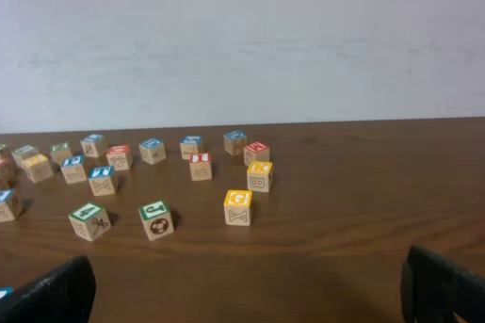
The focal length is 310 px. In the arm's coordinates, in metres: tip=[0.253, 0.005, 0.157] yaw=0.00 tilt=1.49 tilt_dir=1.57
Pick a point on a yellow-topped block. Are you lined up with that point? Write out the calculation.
Yellow-topped block: at (238, 207)
Spot straight below the gripper: below the image
Error right in the image ≈ -0.014 m
Error up in the image ≈ 0.218 m
Image right, in the arm's axes = (cos(yaw), sin(yaw)) = (cos(0.00), sin(0.00)) = (1.000, 0.000)
Image up, in the arm's axes = (-sin(yaw), cos(yaw)) = (0.000, 1.000)
Move = error right · image right + error up · image up = -0.014 · (1.000, 0.000) + 0.218 · (0.000, 1.000) = (-0.014, 0.218) m
New position = tip + move = (0.253, 0.005) + (-0.014, 0.218) = (0.239, 0.223) m
Distance to move = √((-0.014)² + 0.218²) = 0.218 m
Lined up (within 0.02 m)? 0.218 ≥ 0.02, so no
